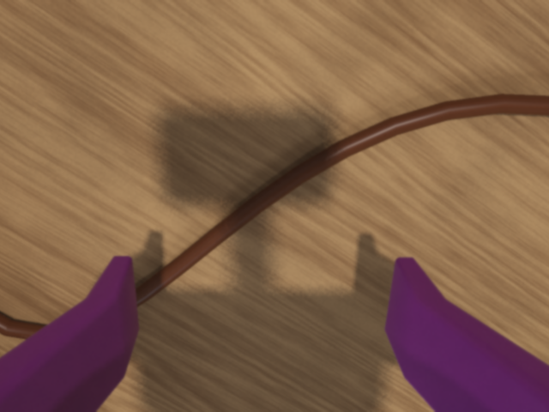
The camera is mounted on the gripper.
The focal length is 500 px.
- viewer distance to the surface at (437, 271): 17.4 cm
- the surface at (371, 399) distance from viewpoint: 19.0 cm
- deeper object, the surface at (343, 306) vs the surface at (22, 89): The surface at (343, 306)
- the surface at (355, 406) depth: 19.1 cm
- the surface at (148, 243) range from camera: 16.9 cm
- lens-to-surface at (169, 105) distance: 15.5 cm
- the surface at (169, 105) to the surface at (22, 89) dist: 4.6 cm
